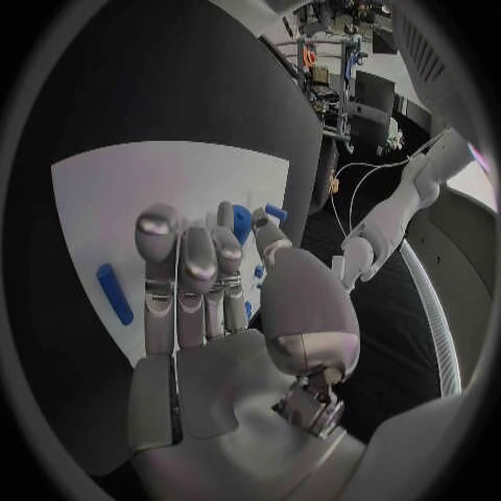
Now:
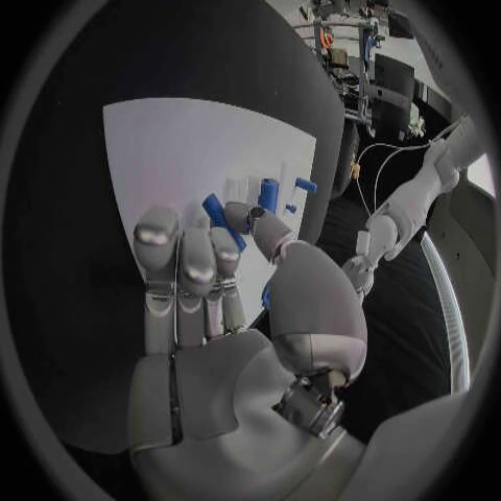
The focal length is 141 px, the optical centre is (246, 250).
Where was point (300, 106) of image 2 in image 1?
[272, 131]
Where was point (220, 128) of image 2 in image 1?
[176, 169]
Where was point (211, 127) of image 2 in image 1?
[165, 169]
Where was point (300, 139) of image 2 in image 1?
[271, 165]
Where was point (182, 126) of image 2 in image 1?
[132, 173]
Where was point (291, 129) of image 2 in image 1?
[261, 157]
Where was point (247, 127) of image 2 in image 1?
[208, 163]
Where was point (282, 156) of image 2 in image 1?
[250, 186]
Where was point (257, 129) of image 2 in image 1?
[220, 163]
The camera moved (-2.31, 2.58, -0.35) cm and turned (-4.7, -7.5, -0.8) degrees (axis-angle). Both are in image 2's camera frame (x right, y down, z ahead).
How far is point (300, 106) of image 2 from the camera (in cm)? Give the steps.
Same point in image 1: (272, 131)
Lens distortion: too large to triangulate
Estimated depth ~ 19.7 cm
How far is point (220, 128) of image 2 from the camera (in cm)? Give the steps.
Same point in image 1: (176, 169)
Lens distortion: too large to triangulate
Estimated depth ~ 11.8 cm
